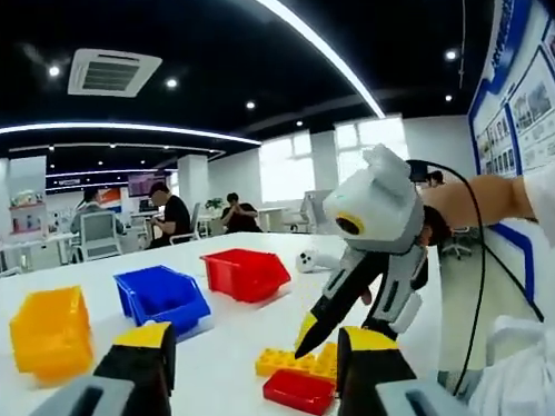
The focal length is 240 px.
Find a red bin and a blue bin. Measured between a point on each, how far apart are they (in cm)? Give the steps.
Red bin: pixel (258, 268), depth ≈ 52.7 cm
Blue bin: pixel (157, 293), depth ≈ 43.1 cm
Offset in the image plane ≈ 20.9 cm
Depth offset = 52.7 - 43.1 = 9.6 cm
Distance = sqrt(offset in the image plane^2 + depth offset^2) = sqrt(20.9^2 + 9.6^2) = 23.0 cm
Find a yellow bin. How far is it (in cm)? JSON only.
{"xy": [58, 307], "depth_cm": 28.9}
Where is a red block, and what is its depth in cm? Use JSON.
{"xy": [305, 393], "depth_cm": 16.9}
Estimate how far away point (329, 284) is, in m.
0.23
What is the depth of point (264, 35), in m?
2.00
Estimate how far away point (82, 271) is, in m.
0.68
